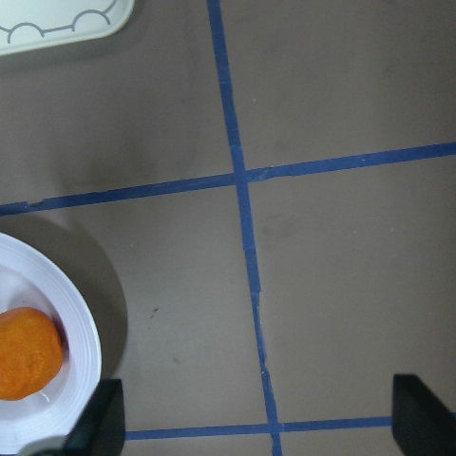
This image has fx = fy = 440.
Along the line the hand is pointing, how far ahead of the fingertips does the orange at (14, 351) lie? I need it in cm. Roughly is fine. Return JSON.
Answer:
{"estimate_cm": 20}
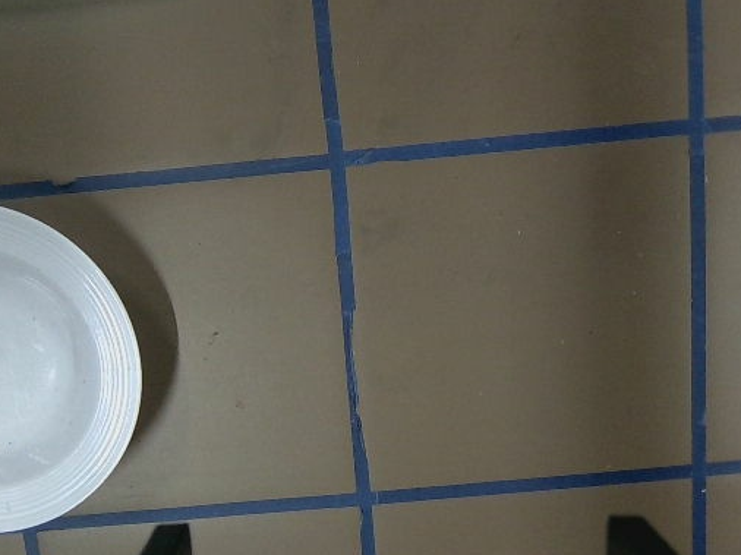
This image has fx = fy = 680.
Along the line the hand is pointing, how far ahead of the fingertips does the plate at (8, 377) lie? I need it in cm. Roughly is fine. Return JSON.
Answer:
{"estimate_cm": 31}
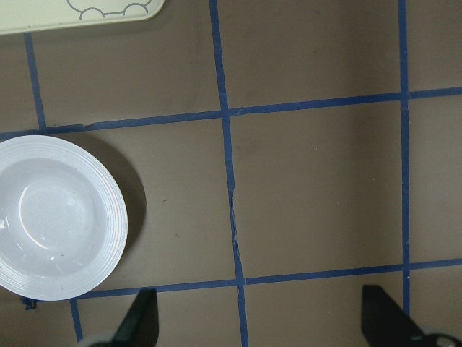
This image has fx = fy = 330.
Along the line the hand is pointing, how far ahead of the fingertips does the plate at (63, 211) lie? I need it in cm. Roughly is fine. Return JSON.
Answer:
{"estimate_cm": 30}
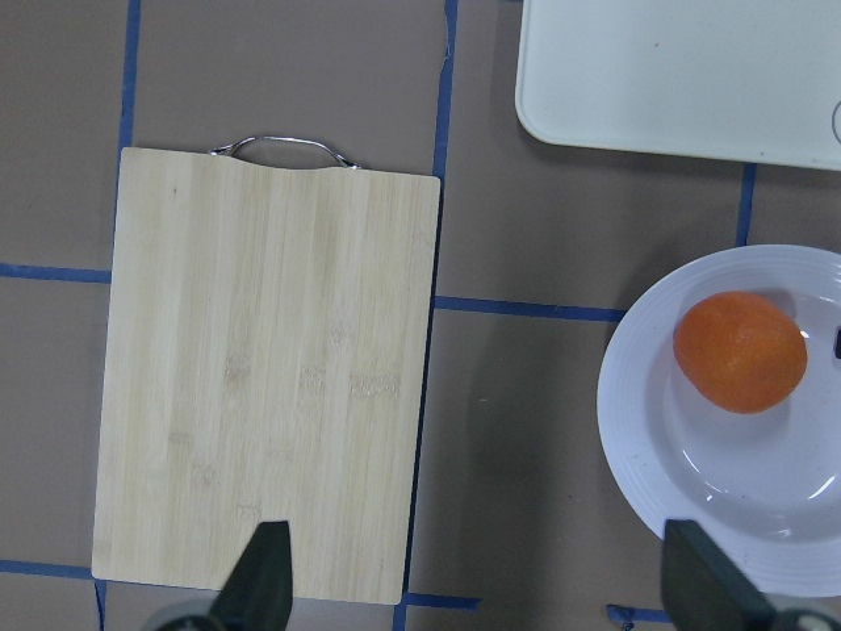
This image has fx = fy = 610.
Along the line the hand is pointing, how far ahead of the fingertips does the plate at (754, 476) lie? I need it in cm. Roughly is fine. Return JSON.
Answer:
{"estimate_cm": 32}
